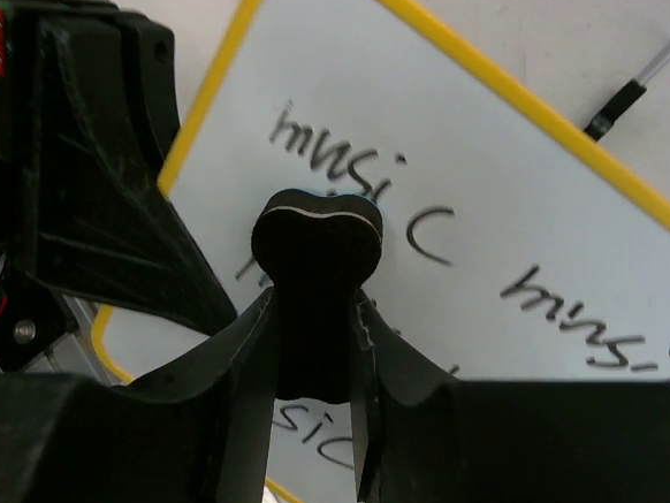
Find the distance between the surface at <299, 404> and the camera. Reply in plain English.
Its depth is about 7.4 in.
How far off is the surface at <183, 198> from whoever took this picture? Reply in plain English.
Maybe 6.6 in.
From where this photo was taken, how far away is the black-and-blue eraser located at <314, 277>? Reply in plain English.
It's about 5.3 in away.
